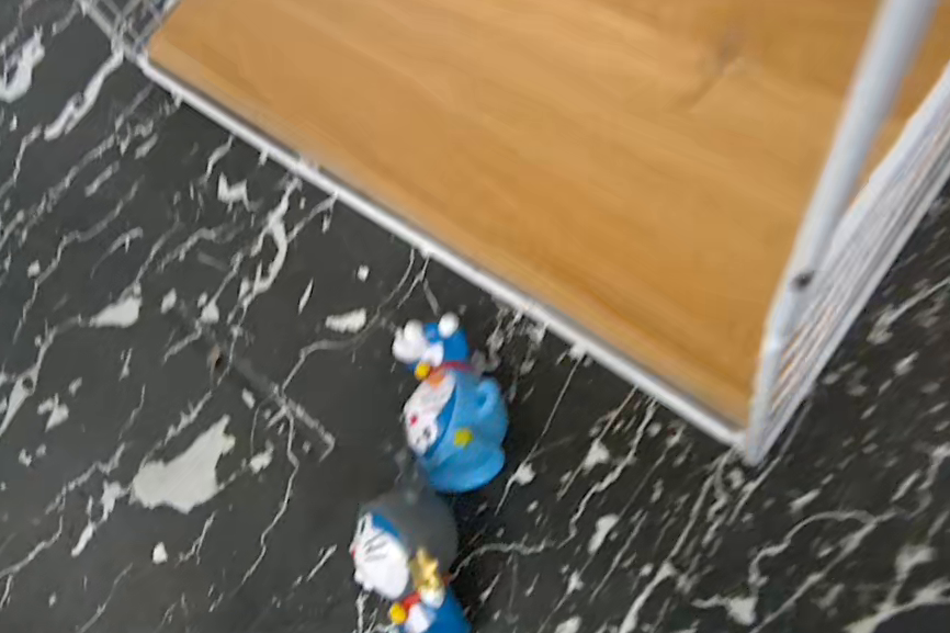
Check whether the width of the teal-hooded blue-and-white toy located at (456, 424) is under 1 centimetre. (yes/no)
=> No.
